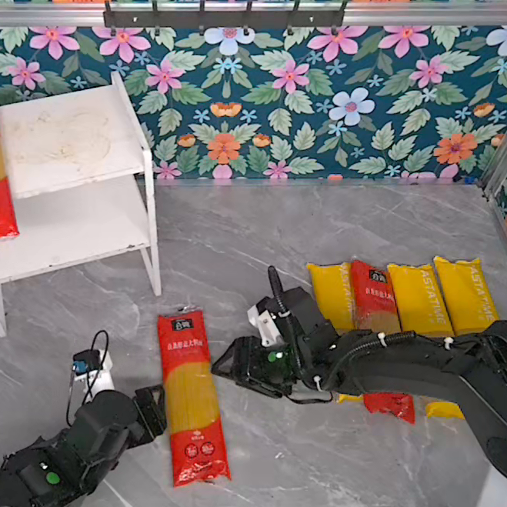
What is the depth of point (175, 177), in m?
1.257
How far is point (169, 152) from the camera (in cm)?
120.9
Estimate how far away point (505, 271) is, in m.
1.093
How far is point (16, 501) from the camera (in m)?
0.579
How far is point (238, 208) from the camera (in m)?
1.210
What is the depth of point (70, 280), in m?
1.079
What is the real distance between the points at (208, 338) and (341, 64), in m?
0.561
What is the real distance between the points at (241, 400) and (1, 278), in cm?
43.4
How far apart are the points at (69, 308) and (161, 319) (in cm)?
17.6
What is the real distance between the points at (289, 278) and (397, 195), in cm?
34.3
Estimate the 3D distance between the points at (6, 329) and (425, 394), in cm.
70.8
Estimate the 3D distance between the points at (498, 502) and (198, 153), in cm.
83.2
